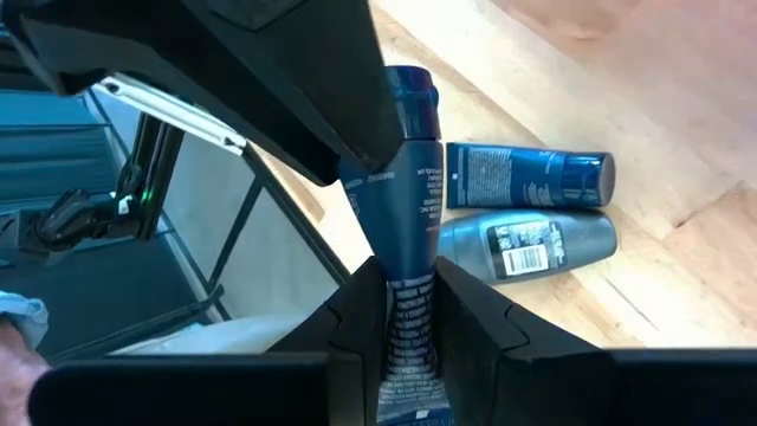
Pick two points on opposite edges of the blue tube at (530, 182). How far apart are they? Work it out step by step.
Physical size ~ 3.3 cm
Edge pixels: (530, 149), (530, 206)
Size in pixels = 206 - 149 = 57 px
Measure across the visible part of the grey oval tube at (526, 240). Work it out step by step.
Physical size ~ 3.9 cm
Edge pixels: (523, 210), (531, 278)
Size in pixels = sqrt((531 - 523)**2 + (278 - 210)**2) = 68 px
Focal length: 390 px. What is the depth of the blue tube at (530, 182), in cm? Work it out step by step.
Distance from the camera = focal length * physical size / size in pixels = 390 * 3.3 / 57 = 22.6 cm
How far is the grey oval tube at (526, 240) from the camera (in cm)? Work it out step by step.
Distance from the camera = focal length * physical size / size in pixels = 390 * 3.9 / 68 = 22.4 cm
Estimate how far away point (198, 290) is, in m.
2.27
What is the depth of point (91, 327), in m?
1.91
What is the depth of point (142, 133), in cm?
52.4
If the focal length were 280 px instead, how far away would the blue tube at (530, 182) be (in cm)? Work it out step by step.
Distance from the camera = focal length * physical size / size in pixels = 280 * 3.3 / 57 = 16.2 cm
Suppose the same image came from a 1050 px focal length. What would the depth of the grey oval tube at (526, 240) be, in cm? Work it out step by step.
Distance from the camera = focal length * physical size / size in pixels = 1050 * 3.9 / 68 = 60.2 cm
